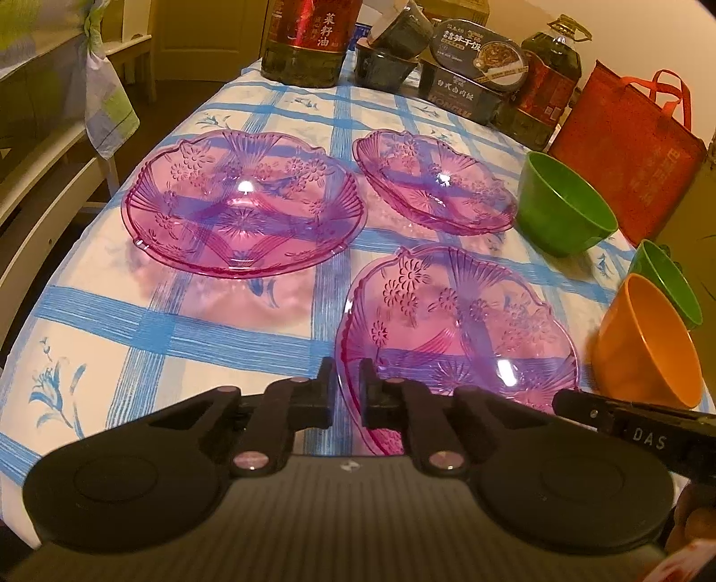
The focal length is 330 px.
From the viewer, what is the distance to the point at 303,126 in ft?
1.315

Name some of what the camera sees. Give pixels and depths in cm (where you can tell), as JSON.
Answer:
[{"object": "large pink plate", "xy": [242, 202], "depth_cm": 27.9}, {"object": "bench", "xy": [46, 195]}, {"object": "small pink plate", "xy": [431, 181], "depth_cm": 37.6}]

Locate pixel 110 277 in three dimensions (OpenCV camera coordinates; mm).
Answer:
(-172, -4, 196)

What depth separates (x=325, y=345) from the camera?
0.690 feet

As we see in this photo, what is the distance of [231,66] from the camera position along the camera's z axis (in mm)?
1584

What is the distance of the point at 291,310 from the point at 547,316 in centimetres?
18.7

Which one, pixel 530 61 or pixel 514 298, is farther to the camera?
pixel 530 61

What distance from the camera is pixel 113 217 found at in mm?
229

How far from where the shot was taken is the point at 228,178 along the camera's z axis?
0.290 m

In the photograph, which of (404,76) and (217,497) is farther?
(404,76)

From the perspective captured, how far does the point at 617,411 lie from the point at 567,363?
0.075 metres

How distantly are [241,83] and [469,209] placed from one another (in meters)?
0.443

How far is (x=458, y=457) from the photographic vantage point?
0.194 ft

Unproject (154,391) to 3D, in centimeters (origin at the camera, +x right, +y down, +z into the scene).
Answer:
(-11.1, 6.2, 16.0)

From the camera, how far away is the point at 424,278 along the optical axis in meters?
0.227

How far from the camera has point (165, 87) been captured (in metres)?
1.502

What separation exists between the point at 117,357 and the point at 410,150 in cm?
36.5

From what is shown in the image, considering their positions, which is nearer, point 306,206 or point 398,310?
point 398,310
